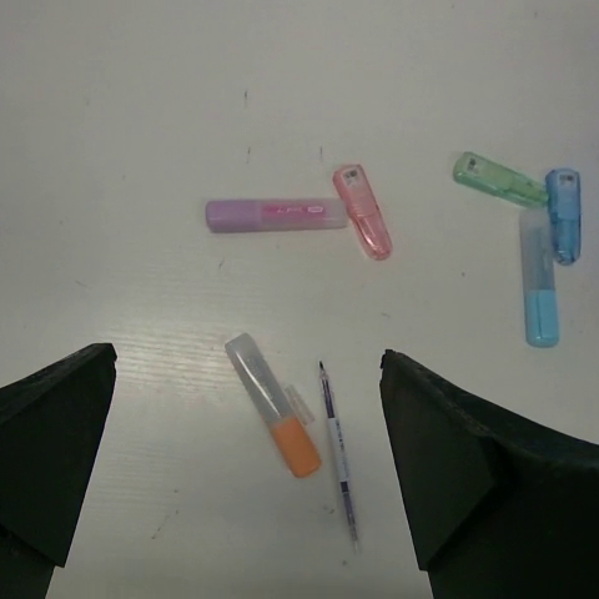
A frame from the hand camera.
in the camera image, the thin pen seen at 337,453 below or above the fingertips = below
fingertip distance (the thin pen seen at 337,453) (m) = 0.258
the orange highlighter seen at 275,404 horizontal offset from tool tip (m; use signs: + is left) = -0.013
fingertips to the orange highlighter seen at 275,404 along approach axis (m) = 0.098
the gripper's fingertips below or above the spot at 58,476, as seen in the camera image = above
